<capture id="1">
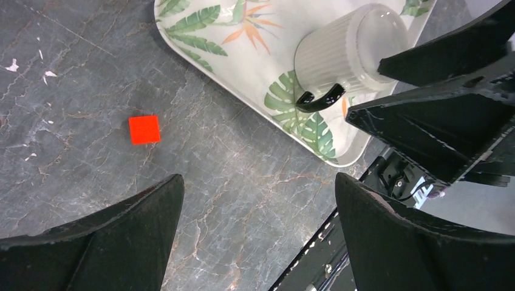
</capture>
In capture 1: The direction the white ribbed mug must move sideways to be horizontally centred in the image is left.
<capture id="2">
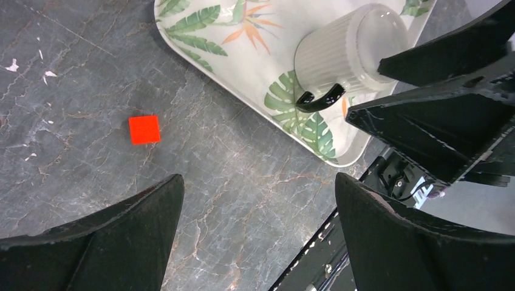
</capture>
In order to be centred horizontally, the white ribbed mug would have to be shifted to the left.
